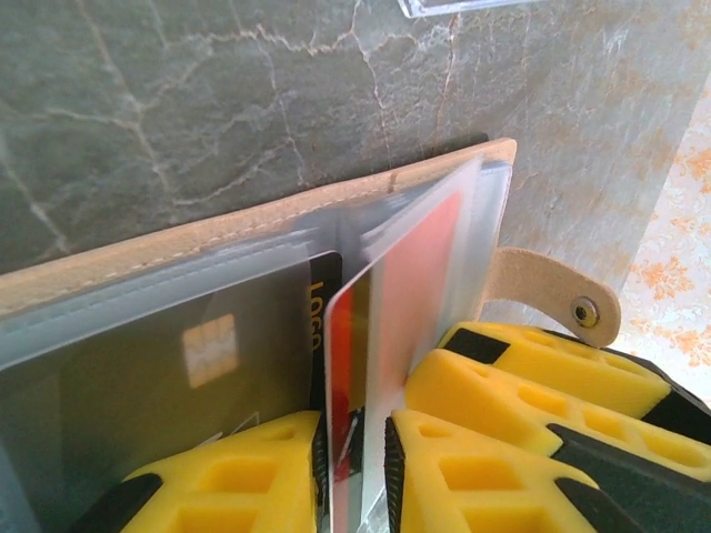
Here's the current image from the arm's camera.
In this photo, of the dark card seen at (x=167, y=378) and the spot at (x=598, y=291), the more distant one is the spot at (x=598, y=291).
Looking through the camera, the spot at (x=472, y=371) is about 10 cm away.
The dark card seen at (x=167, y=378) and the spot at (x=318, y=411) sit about 4 cm from each other.
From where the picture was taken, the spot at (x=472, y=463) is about 7 cm away.
